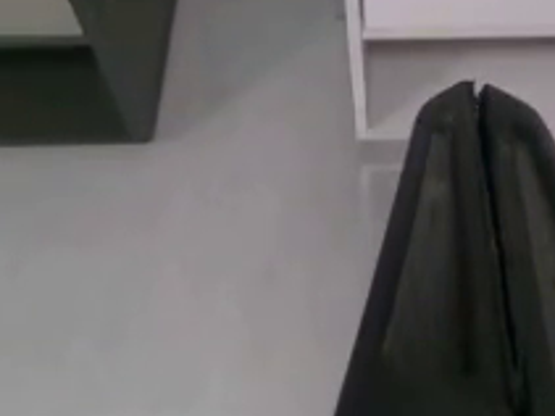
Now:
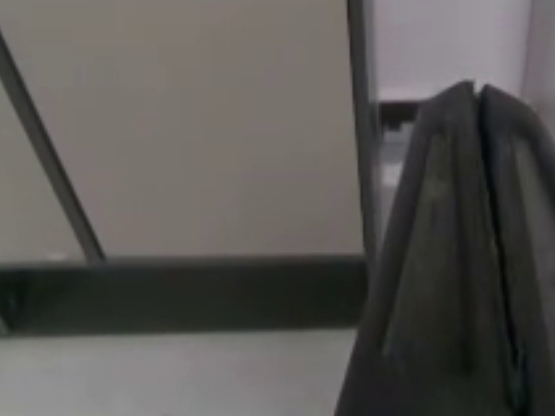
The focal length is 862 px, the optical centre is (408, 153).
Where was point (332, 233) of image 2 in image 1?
[42, 11]
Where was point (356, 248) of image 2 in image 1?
[72, 31]
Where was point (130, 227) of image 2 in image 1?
out of view
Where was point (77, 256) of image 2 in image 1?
out of view
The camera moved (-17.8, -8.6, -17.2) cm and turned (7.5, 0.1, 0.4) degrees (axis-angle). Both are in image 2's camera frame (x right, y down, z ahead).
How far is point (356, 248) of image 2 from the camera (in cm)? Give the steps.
In image 1: (72, 31)
Lens distortion: small
Without the rotation = (72, 31) rotated by (-7.5, -0.1, -0.4) degrees = (73, 147)
Shift in x = 73 - 356 = -283 px
Pixels from centre = 73 - 408 = -335 px
Depth = (focal length × move right - pixels from centre × move ahead) / shift = (862 × (-17.8) - (-335) × (-17.2)) / (-283) = (-15343.6 - 5762) / (-283) = -21105.6 / (-283) = 74.6 cm
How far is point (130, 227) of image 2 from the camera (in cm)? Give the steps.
In image 1: out of view, so can't triangulate
Depth ≈ 70.5 cm
